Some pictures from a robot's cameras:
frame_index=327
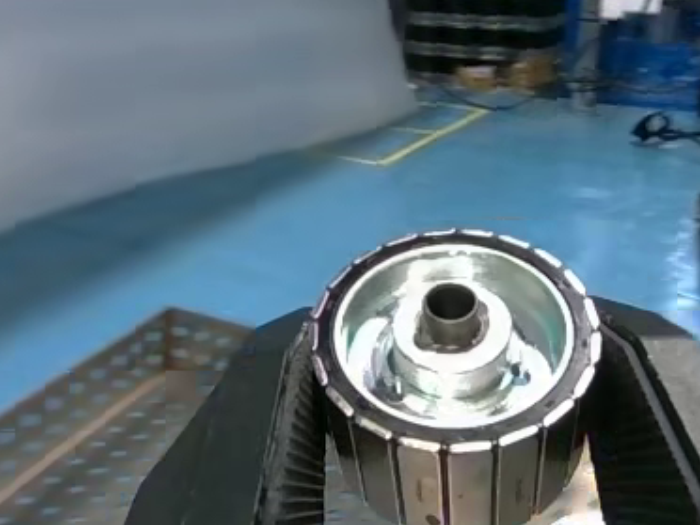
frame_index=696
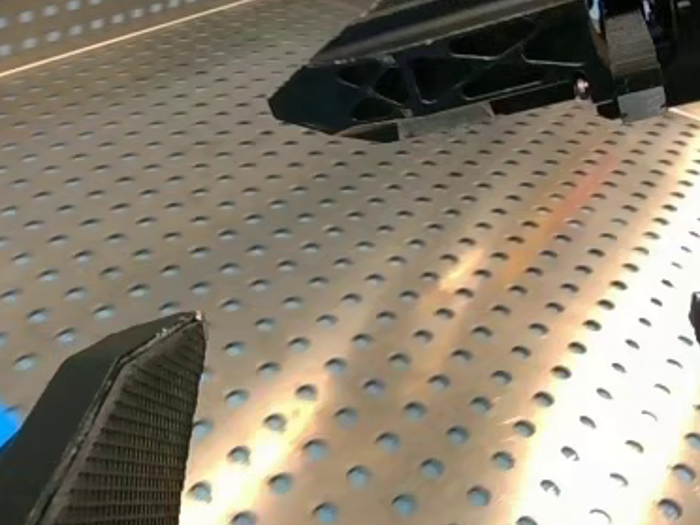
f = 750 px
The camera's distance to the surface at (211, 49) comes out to 42 centimeters.
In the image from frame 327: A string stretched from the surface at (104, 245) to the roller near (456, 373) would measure 52 centimeters.
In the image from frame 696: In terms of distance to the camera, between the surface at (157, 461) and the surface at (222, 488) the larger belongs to the surface at (222, 488).
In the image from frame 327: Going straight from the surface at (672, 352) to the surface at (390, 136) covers 83 centimeters.
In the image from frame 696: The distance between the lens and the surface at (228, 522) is 19 centimeters.
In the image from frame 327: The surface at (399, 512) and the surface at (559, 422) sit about 2 centimeters from each other.
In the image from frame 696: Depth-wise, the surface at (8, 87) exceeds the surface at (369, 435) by 15 centimeters.
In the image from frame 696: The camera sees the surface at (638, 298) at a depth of 27 centimeters.
